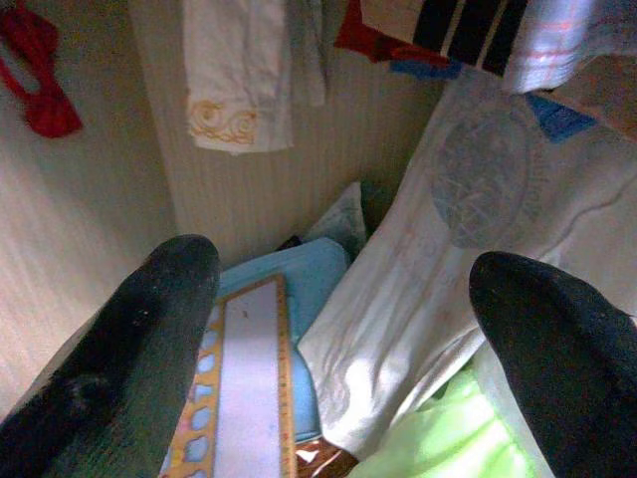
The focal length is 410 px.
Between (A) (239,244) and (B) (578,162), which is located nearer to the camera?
(B) (578,162)

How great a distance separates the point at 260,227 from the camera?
0.62m

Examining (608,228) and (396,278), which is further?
(396,278)

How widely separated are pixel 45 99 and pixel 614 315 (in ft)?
1.33

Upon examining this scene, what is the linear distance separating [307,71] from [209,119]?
0.18 meters

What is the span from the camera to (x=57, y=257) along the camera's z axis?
368mm

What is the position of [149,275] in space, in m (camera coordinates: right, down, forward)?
(-0.031, 0.006, 0.073)

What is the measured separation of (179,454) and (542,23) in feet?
1.72

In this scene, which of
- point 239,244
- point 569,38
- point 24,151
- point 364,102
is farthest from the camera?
point 239,244

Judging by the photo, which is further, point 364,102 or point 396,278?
point 364,102

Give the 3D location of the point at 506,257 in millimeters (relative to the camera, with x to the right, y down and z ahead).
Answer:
(42, 4, 91)

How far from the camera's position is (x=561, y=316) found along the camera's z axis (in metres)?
0.07

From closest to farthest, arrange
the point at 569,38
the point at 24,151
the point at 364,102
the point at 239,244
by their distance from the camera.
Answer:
the point at 569,38 < the point at 24,151 < the point at 364,102 < the point at 239,244

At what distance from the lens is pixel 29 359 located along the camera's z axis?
33.7 cm

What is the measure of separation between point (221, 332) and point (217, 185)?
20.6 centimetres

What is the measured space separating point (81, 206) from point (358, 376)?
1.072 feet

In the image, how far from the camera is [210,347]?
0.55 metres

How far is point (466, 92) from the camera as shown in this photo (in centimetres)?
33.7

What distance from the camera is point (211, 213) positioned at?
0.61m

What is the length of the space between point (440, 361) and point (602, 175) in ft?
0.62

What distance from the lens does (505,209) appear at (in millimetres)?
288

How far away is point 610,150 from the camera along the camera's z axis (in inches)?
8.14

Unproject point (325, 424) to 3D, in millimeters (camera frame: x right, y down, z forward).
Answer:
(7, 189, 416)
